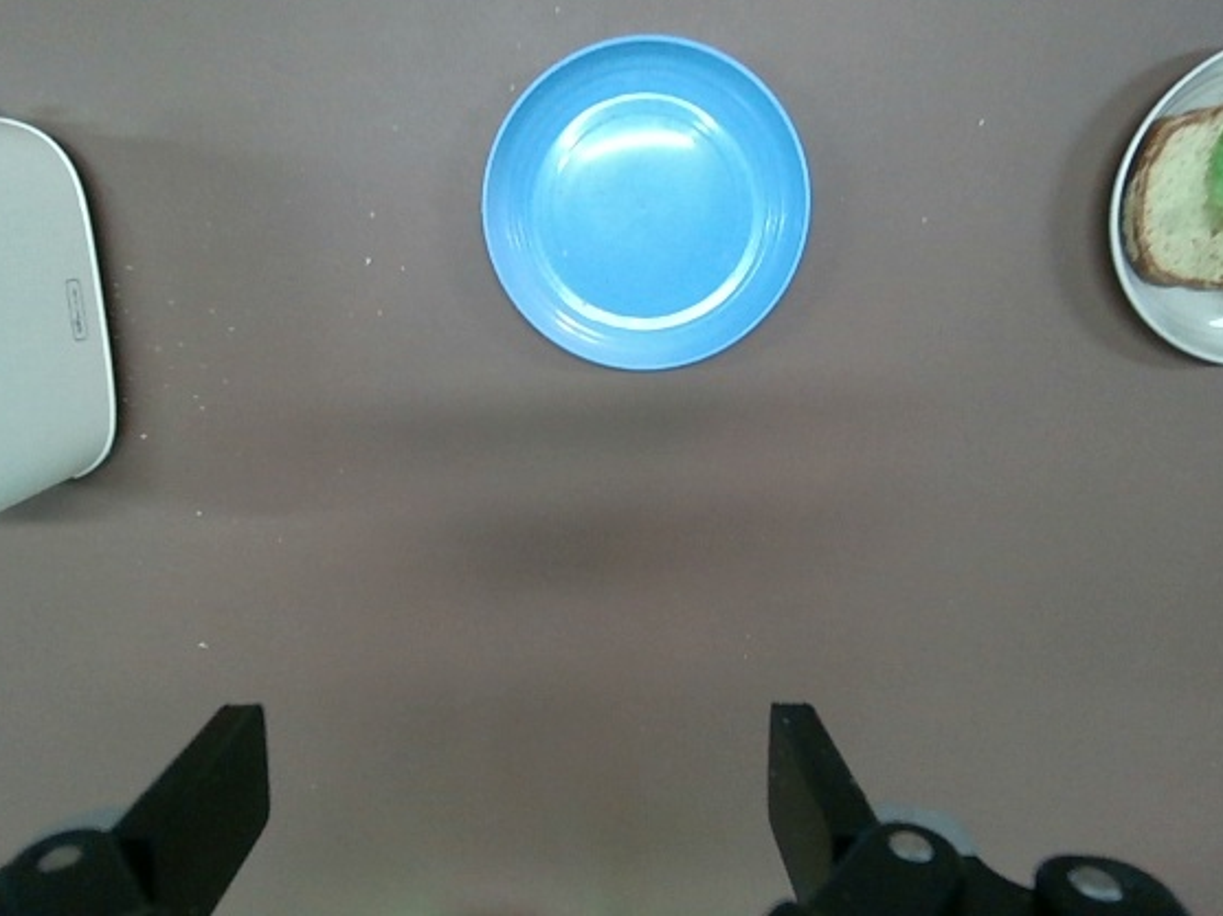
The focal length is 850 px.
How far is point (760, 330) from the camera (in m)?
0.56
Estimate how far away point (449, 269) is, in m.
0.55
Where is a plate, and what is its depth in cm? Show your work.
Position in the image: (644, 200)
Opposite edges: (646, 36), (646, 367)
Span in pixels = 367 - 36 = 331 px
Physical span ≈ 20.1 cm
Depth = focal length × physical span / span in pixels = 850 × 20.1 / 331 = 51.6 cm
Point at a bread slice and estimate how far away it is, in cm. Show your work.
Position in the image: (1180, 244)
Opposite edges: (1173, 117), (1198, 286)
Span in pixels = √((1198 - 1173)² + (286 - 117)²) = 171 px
Physical span ≈ 10.5 cm
Depth = focal length × physical span / span in pixels = 850 × 10.5 / 171 = 52.2 cm
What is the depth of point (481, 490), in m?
0.58
